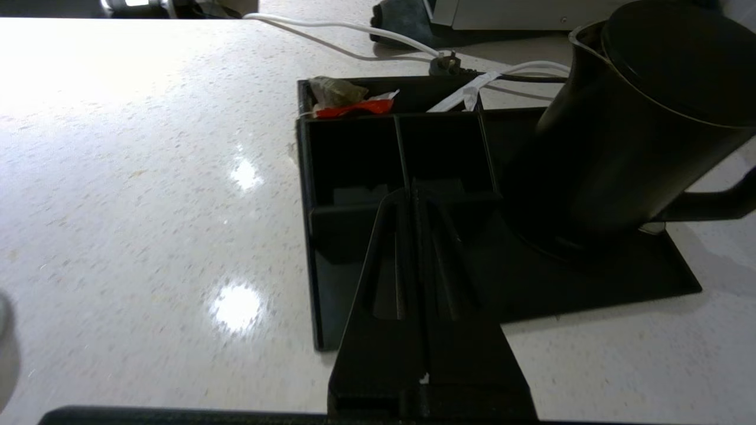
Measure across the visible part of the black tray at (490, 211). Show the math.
True size ~ 18.5 cm
Endpoints: (475, 110), (508, 321)
Apparent size = sqrt((508 - 475)**2 + (321 - 110)**2) = 214 px
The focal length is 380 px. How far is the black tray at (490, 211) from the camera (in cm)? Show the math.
Distance = focal length * true size / apparent size = 380 * 18.5 / 214 = 32.9 cm
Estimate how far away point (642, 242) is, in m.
0.375
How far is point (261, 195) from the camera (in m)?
0.361
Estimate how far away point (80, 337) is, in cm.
28.6
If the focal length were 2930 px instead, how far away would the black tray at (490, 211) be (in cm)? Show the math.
Distance = focal length * true size / apparent size = 2930 * 18.5 / 214 = 253.3 cm
